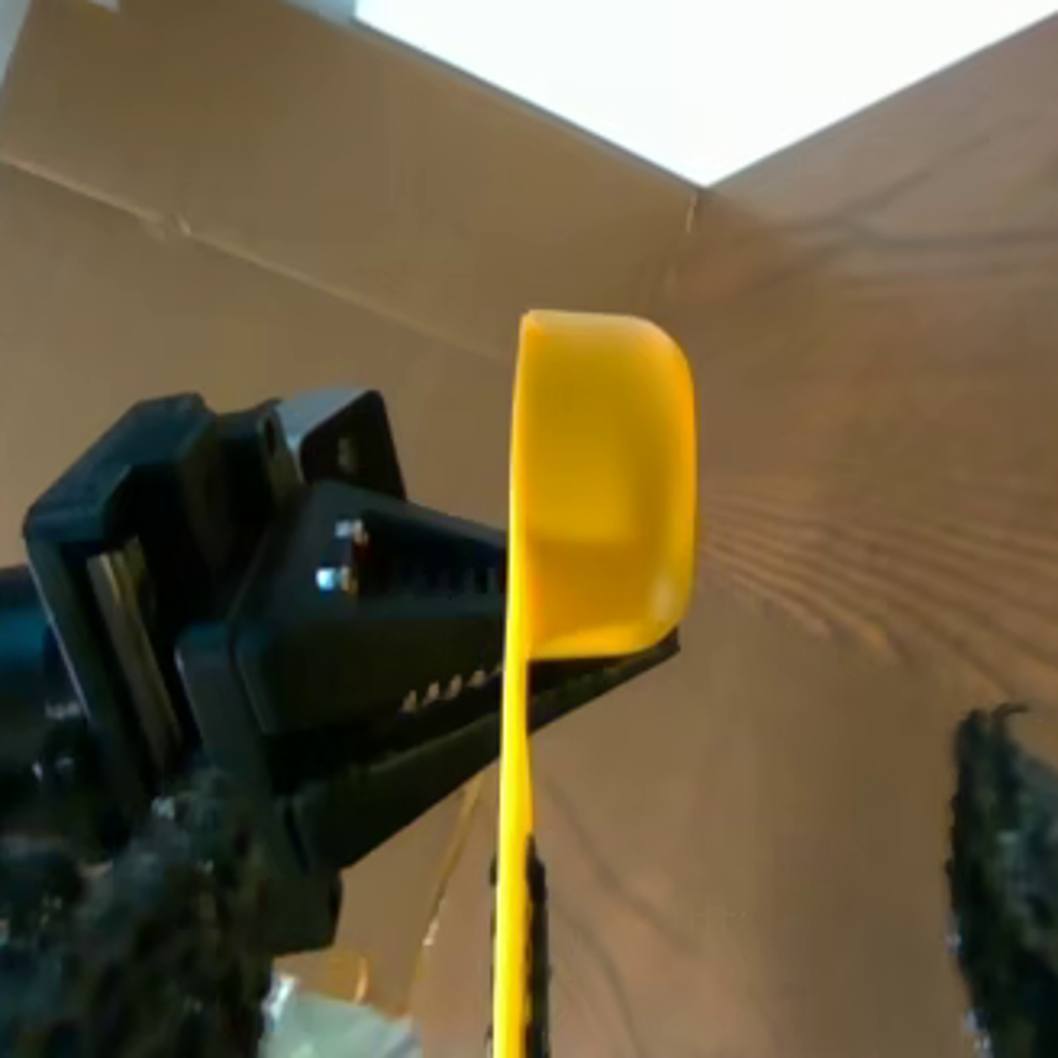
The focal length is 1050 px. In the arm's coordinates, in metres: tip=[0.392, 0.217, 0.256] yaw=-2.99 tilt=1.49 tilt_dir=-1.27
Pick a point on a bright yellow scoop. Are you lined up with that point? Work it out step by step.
Bright yellow scoop: pixel (601, 511)
Going straight down, the gripper lands: right of the picture
Gap right in the picture ≈ -0.010 m
Gap up in the picture ≈ 0.072 m
Picture right, in the arm's axes = (cos(yaw), sin(yaw)) = (cos(-2.99), sin(-2.99)) = (-0.989, -0.151)
Picture up, in the arm's axes = (-sin(yaw), cos(yaw)) = (0.151, -0.989)
Move = gap right × picture right + gap up × picture up = -0.010 × (-0.989, -0.151) + 0.072 × (0.151, -0.989) = (0.021, -0.070) m
Target = tip + move = (0.392, 0.217) + (0.021, -0.070) = (0.413, 0.147) m
Length of the move = √(0.021² + (-0.070)²) = 0.073 m
Lined up (within 0.02 m)? 0.073 ≥ 0.02, so no
